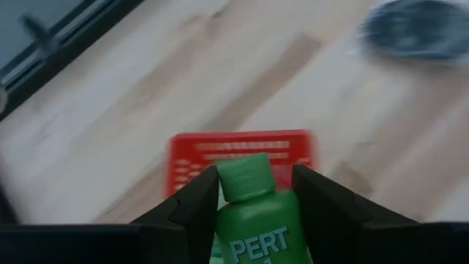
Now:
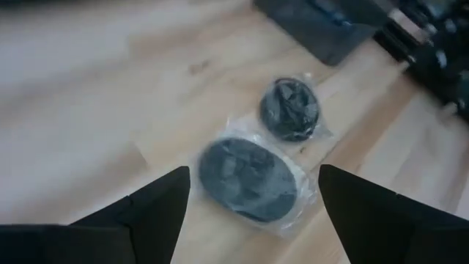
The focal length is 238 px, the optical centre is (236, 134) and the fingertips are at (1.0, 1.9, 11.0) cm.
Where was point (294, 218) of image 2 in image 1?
out of view
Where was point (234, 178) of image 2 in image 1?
[408, 30]
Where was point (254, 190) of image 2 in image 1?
[435, 34]
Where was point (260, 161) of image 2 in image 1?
[432, 10]
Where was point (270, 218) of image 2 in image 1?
[458, 54]
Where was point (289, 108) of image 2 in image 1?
out of view
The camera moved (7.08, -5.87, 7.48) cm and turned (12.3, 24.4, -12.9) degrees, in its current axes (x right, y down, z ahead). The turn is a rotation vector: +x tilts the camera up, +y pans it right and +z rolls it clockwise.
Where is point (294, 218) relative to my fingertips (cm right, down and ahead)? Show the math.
In image 1: out of view, so can't triangulate
Depth by eye ≈ 23.6 cm
Right of the camera ≈ 5.9 cm
Down from the camera ≈ 8.4 cm
Offset = (right, down, depth) - fingertips = (5.9, 8.4, 23.6) - (1.0, 1.9, 11.0) = (4.9, 6.5, 12.6) cm
Would the fingertips close on that exact spot? no
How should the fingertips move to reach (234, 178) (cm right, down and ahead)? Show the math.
In image 1: (408, 30)
Lens distortion: small
Without the rotation = (408, 30) rotated by (-12.3, -24.4, 12.9) degrees = (289, 121)
Shift in y = 121 - 178 = -57 px
Pixels from centre = 121 - 134 = -13 px
Depth = (focal length · move down - pixels from centre · move ahead) / shift = (238 · (-5.87) - (-13) · 7.48) / (-57) = (-1397.06 - (-97.24)) / (-57) = -1299.82 / (-57) = 22.8 cm
Right of the camera = (x - centre x) · depth / focal length = (234 - 236) · 22.8 / 238 = -0.2 cm
Down from the camera = (y - centre y) · depth / focal length = (178 - 134) · 22.8 / 238 = 4.2 cm
Offset = (right, down, depth) - fingertips = (-0.2, 4.2, 22.8) - (1.0, 1.9, 11.0) = (-1.2, 2.3, 11.8) cm
Would the fingertips close on that exact spot? no
